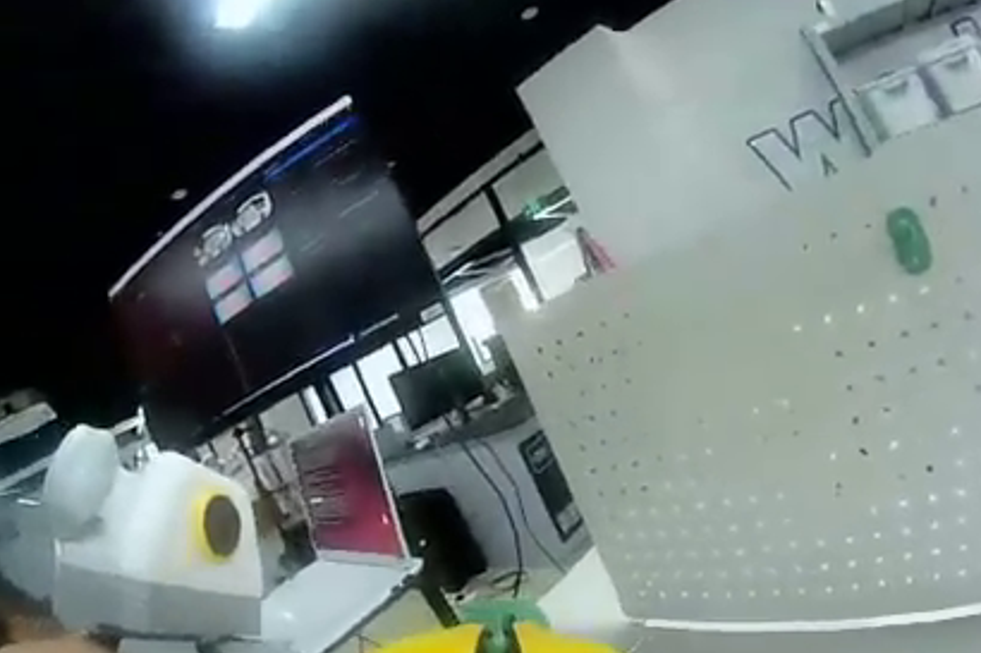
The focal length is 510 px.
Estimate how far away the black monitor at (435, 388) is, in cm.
316.9
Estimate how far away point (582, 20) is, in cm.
234.2
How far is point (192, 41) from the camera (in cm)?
146.5
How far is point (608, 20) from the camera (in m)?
2.360
